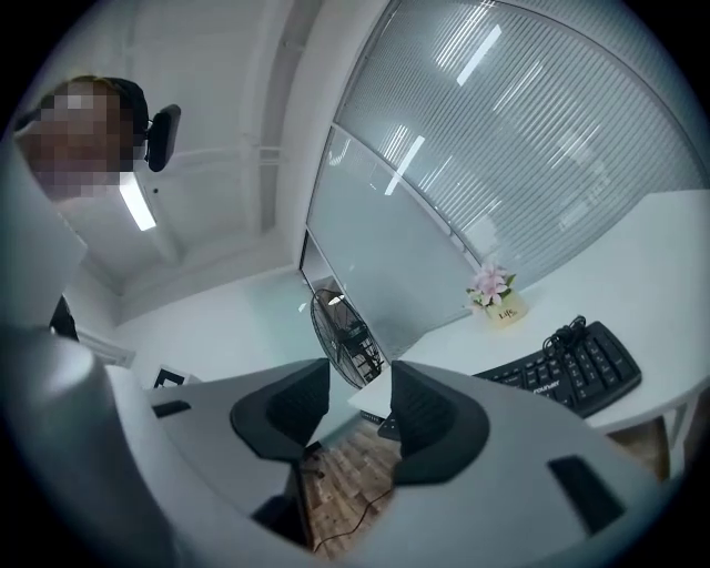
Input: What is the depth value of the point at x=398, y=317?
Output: about 43.6 in
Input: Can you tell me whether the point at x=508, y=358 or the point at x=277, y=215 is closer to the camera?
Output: the point at x=508, y=358
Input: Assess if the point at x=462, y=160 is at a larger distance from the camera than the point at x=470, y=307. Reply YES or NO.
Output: YES
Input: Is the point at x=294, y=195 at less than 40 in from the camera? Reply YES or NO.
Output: NO
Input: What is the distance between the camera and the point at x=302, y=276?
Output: about 92.2 in
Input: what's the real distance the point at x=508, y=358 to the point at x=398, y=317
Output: about 33.5 in
